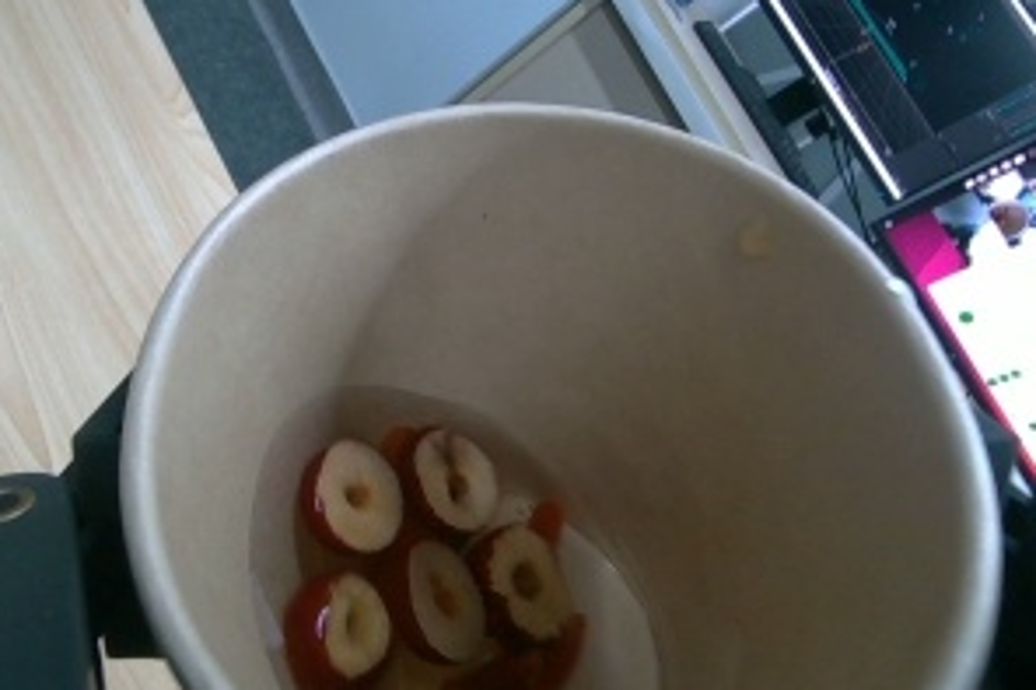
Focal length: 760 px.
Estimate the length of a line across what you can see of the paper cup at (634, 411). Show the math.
True size ≈ 7.5 cm
Edges: (127, 411), (971, 411)
Size in the image = 971 − 127 = 844 px
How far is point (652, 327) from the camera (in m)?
0.10
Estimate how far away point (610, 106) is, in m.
1.41
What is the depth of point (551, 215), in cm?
9.7
